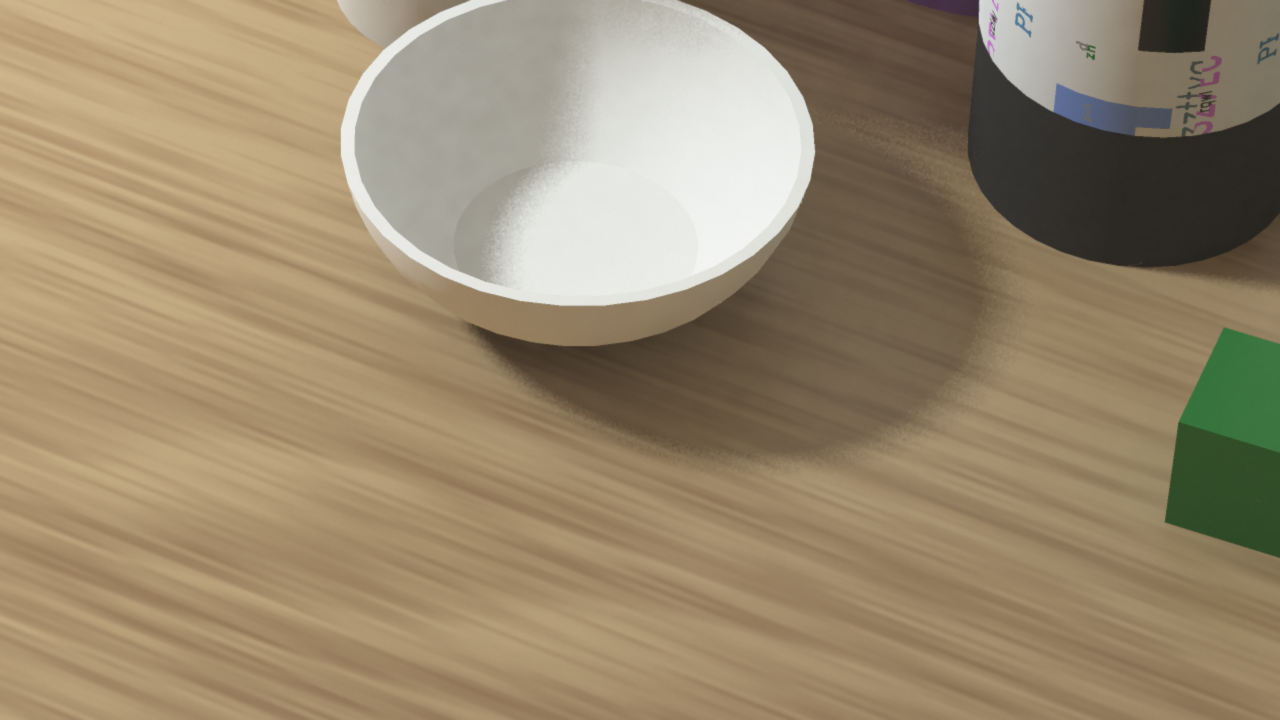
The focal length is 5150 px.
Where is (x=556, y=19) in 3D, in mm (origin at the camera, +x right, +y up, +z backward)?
(-19, 78, -1174)

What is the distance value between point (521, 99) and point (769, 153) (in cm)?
6.2

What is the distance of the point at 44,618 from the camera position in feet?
3.54

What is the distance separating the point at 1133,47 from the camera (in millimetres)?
1117

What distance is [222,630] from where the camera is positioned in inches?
42.49

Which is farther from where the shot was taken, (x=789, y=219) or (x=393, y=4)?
(x=393, y=4)

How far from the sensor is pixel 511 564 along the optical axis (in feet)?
3.59

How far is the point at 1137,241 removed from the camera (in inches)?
45.57

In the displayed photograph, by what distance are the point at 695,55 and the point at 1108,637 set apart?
176mm

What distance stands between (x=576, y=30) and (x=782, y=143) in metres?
0.06

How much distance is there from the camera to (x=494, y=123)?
1175mm

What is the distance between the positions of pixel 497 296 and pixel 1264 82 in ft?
0.58

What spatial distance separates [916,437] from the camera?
1.12m

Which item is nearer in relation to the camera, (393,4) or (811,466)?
(811,466)

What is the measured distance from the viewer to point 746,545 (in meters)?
1.10

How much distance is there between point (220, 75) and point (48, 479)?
13.4cm

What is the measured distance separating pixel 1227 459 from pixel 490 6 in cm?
20.4

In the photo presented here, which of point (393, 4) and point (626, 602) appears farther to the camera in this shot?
point (393, 4)

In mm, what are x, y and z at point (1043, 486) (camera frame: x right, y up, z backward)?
(87, -27, -1114)

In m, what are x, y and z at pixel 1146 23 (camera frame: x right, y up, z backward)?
(0.109, 0.073, -1.112)

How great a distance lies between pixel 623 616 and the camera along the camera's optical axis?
3.559ft
